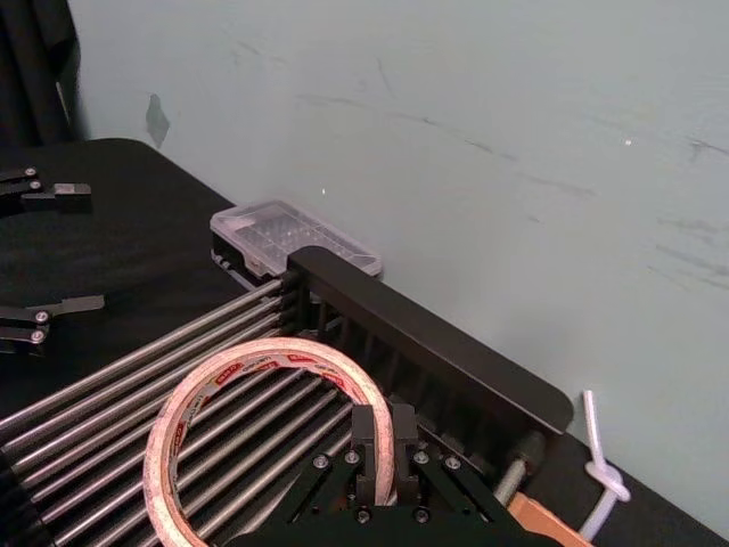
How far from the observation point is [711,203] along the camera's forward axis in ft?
0.790

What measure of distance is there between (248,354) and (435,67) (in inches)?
9.76

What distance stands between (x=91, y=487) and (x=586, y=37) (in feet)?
1.234

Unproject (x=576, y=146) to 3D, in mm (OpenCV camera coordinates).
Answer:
(130, -83, 276)

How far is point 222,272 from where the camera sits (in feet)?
1.457

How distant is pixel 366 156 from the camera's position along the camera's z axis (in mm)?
395

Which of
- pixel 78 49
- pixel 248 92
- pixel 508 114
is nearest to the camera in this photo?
pixel 508 114

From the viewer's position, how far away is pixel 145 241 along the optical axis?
473mm

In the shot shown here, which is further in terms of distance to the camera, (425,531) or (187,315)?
(187,315)

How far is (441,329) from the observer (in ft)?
0.936

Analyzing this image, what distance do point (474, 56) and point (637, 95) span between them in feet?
0.346

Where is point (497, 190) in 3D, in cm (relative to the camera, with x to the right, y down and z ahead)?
(9.4, -6.4, 32.2)

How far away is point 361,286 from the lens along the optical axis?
312 mm

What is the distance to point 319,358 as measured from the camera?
0.621 ft

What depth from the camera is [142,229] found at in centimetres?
49.1

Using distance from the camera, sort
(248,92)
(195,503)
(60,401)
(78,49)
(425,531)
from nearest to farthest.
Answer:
(425,531) → (60,401) → (195,503) → (248,92) → (78,49)

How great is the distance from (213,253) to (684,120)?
391 millimetres

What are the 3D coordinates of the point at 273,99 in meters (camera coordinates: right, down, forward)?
(-0.094, -0.182, 0.451)

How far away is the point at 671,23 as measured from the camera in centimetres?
22.6

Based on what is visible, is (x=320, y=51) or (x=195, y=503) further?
(x=320, y=51)

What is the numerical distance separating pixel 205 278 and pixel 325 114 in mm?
193

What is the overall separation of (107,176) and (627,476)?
651 mm

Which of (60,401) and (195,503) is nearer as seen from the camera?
(60,401)
